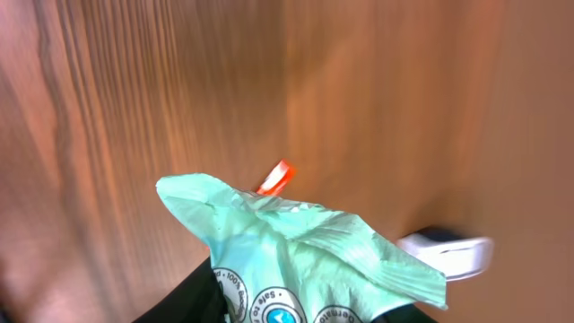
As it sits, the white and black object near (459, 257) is 3.6 inches tall.
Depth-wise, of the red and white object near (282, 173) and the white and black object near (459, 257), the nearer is the red and white object.
